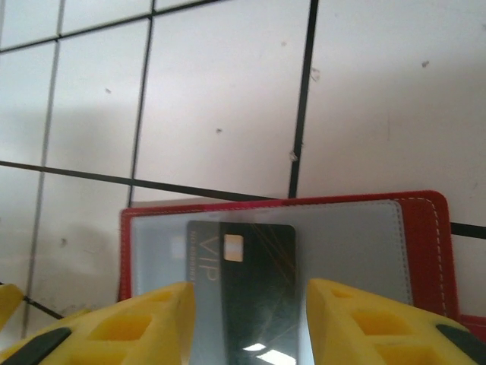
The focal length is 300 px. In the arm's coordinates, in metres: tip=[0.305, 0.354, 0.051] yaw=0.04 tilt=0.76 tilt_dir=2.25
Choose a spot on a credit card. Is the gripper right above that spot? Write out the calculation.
Credit card: pixel (245, 293)
Where the gripper would land: (291, 277)
Error right in the image ≈ -0.020 m
Error up in the image ≈ -0.008 m
Image right, in the arm's axes = (cos(yaw), sin(yaw)) = (cos(0.04), sin(0.04)) = (0.999, 0.040)
Image up, in the arm's axes = (-sin(yaw), cos(yaw)) = (-0.040, 0.999)
Move = error right × image right + error up × image up = -0.020 × (0.999, 0.040) + (-0.008) × (-0.040, 0.999) = (-0.020, -0.009) m
Goal = tip + move = (0.305, 0.354) + (-0.020, -0.009) = (0.285, 0.345) m
Length of the move = √((-0.020)² + (-0.009)²) = 0.022 m
Lined up (within 0.02 m)? 0.022 ≥ 0.02, so no
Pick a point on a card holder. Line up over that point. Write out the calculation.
Card holder: pixel (357, 236)
Where the gripper would land: (291, 277)
Error right in the image ≈ 0.027 m
Error up in the image ≈ 0.017 m
Image right, in the arm's axes = (cos(yaw), sin(yaw)) = (cos(0.04), sin(0.04)) = (0.999, 0.040)
Image up, in the arm's axes = (-sin(yaw), cos(yaw)) = (-0.040, 0.999)
Move = error right × image right + error up × image up = 0.027 × (0.999, 0.040) + 0.017 × (-0.040, 0.999) = (0.026, 0.018) m
Goal = tip + move = (0.305, 0.354) + (0.026, 0.018) = (0.331, 0.372) m
Length of the move = √(0.026² + 0.018²) = 0.032 m
Lined up before moving (within 0.02 m)? 0.032 ≥ 0.02, so no
